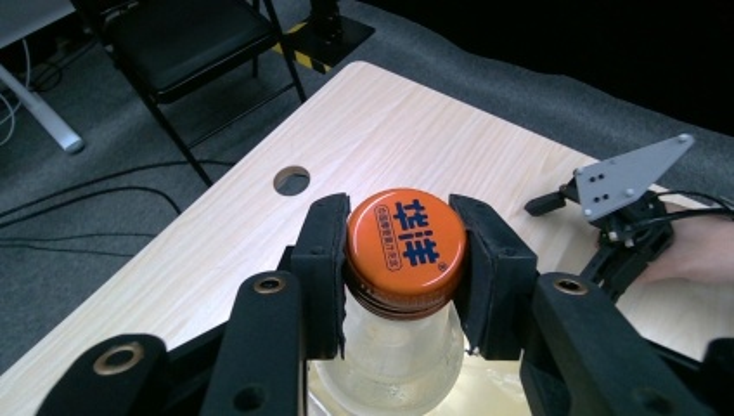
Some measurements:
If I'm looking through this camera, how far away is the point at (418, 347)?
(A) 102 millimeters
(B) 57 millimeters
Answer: A
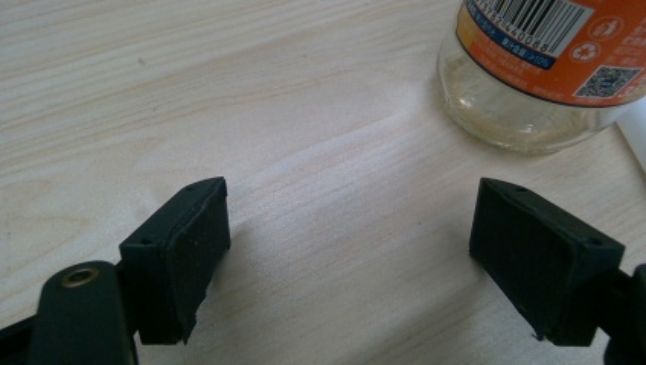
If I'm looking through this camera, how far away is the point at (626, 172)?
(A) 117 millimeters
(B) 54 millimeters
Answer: A
